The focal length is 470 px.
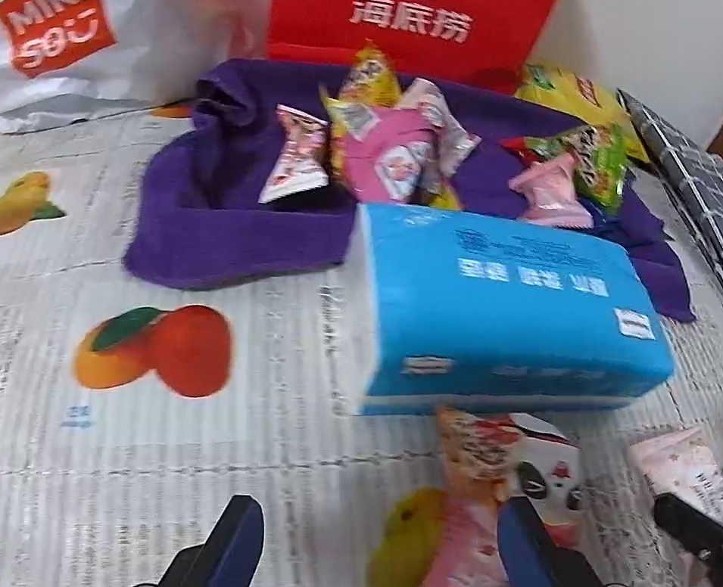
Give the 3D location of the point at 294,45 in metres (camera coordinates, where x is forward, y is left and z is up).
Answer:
(0.356, 0.058, 0.215)

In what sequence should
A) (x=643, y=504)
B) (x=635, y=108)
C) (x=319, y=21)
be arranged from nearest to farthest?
(x=643, y=504) → (x=319, y=21) → (x=635, y=108)

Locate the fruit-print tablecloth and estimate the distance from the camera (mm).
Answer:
(10, 406), 177 mm

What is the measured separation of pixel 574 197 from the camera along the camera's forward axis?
307mm

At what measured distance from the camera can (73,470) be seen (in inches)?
6.51

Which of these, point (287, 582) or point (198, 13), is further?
point (198, 13)

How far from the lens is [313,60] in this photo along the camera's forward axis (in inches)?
14.38

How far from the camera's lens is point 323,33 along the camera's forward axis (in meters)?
0.35

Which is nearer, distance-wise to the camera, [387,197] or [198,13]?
[387,197]

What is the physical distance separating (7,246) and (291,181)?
19.1 centimetres

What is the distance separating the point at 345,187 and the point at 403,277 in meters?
0.10

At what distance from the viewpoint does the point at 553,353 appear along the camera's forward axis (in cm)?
18.0

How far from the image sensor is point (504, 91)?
39.6cm

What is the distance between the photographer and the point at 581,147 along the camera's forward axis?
0.993ft

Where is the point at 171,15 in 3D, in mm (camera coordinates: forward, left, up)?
(288, 142, 220)

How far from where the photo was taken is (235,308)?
0.23 meters

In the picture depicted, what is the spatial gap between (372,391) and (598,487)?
0.13m

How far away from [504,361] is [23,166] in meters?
0.37
